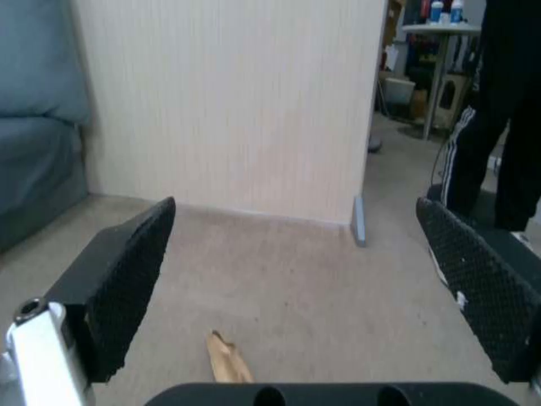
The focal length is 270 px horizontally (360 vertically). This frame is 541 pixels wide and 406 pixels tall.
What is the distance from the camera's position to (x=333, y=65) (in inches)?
41.56

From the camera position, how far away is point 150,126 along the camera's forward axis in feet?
4.012

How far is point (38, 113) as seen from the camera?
42.75 inches

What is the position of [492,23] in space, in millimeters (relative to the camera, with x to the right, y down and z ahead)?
(614, -371, 761)

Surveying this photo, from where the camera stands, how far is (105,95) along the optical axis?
1200 millimetres

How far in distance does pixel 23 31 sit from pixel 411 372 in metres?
1.516

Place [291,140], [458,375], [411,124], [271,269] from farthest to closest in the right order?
[411,124], [291,140], [271,269], [458,375]

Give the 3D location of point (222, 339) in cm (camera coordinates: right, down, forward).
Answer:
(-11.8, 25.3, 68.5)

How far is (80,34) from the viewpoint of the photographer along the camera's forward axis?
44.31 inches

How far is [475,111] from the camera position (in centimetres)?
82.8

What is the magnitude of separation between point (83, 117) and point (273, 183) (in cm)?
83.2

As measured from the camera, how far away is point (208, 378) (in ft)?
2.108

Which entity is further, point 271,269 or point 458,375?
point 271,269

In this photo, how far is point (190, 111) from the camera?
118.0 cm

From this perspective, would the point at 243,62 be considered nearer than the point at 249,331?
No

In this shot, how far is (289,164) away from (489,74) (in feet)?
2.310

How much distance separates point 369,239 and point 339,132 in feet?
1.196

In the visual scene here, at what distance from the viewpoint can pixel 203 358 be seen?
0.686m

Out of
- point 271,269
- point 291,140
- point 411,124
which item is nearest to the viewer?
point 271,269

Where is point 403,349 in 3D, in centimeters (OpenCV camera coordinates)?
(35.8, 29.7, 74.3)

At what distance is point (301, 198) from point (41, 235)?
1.052 m

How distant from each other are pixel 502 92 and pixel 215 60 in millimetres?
944

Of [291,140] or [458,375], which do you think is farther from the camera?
[291,140]
